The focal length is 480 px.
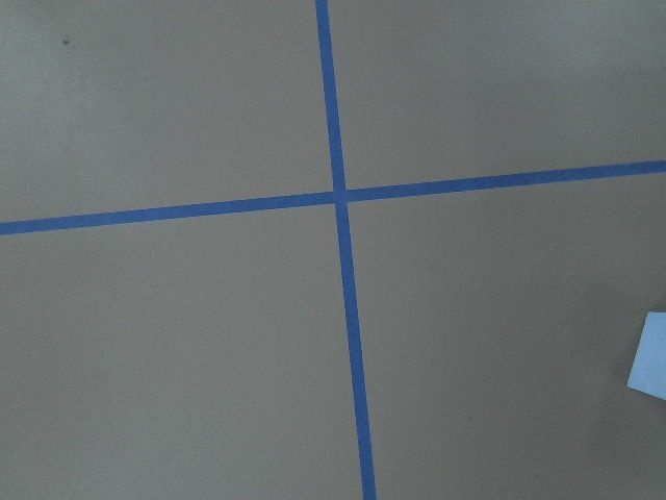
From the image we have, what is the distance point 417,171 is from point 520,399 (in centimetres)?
20.0

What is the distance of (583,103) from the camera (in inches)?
15.69

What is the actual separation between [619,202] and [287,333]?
29.0 centimetres

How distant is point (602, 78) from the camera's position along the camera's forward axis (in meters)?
0.40

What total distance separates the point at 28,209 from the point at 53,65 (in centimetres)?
12.4

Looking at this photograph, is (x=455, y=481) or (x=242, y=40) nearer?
(x=455, y=481)

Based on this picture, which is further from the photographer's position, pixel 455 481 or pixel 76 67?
pixel 76 67

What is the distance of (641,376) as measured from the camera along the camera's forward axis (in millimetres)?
367

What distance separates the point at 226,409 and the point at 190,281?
0.11 metres

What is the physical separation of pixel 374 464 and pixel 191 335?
0.18 m

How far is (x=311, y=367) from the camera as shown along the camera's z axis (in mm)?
385

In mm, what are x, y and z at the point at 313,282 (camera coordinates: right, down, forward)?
(-16, 25, 390)

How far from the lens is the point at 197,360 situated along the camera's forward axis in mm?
386

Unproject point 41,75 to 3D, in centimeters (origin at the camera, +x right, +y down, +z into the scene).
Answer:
(-24.5, -14.8, 40.4)

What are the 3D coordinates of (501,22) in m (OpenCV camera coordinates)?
(0.141, -0.192, 0.404)

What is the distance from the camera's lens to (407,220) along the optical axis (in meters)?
0.39

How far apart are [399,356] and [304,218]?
135mm

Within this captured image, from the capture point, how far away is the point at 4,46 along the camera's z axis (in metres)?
0.41

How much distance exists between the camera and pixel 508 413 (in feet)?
1.25

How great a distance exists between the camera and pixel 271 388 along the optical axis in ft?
1.26
